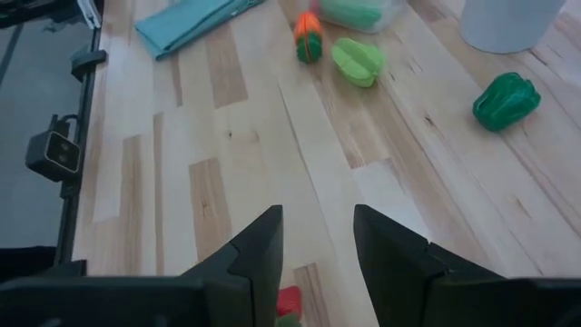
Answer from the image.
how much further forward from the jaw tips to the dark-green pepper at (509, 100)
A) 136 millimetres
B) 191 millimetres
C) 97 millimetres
B) 191 millimetres
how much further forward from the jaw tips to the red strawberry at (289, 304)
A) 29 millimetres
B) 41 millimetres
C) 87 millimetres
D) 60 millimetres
C) 87 millimetres
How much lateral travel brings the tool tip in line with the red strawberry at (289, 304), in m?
left: 0.013 metres
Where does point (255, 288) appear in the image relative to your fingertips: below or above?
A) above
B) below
B) below
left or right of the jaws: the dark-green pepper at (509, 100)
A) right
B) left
A) right
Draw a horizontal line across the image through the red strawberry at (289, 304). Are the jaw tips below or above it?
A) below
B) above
B) above
